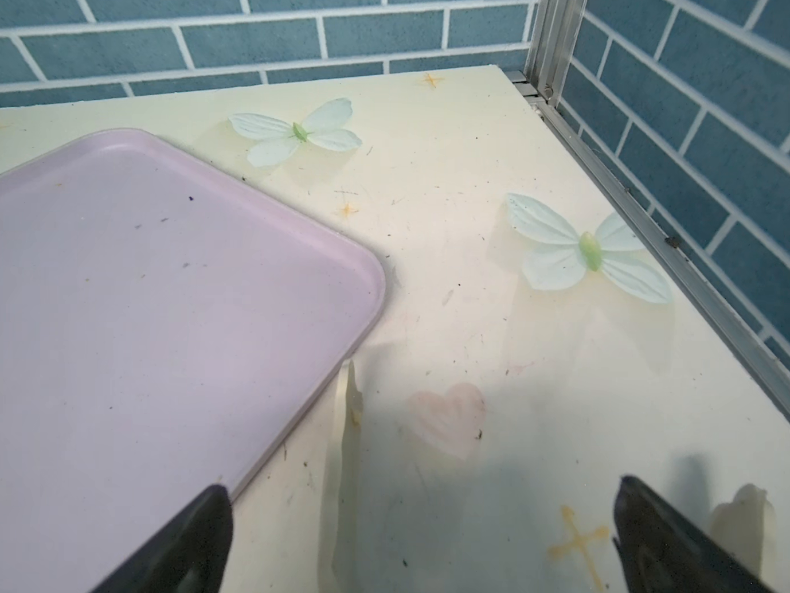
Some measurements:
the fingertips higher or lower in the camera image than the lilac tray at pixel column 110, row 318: lower
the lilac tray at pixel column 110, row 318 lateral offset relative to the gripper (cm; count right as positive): -16
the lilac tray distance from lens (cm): 20
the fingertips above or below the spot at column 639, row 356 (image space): below
